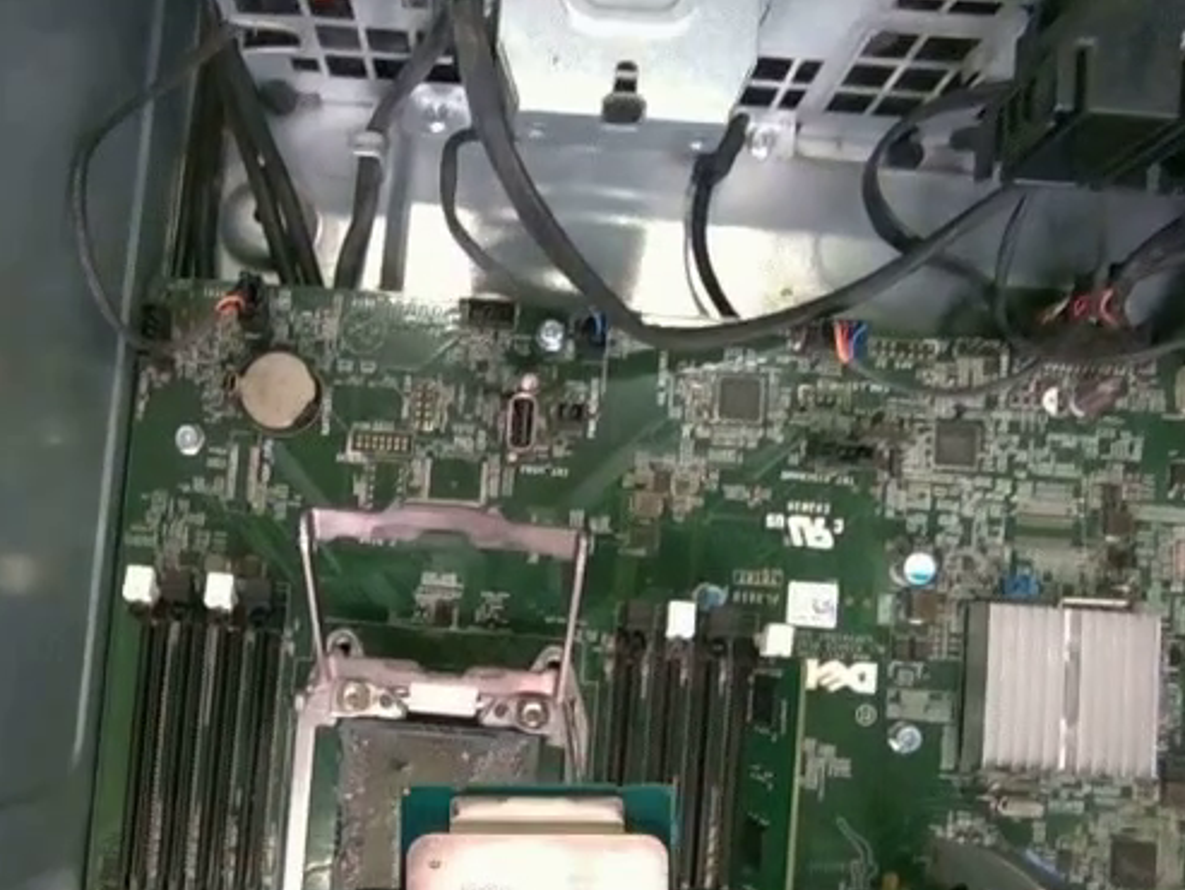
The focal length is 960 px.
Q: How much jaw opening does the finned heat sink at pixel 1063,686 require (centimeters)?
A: around 4.7 centimeters
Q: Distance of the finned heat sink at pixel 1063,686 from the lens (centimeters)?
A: around 23.6 centimeters
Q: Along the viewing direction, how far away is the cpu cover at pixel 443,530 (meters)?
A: around 0.253 meters
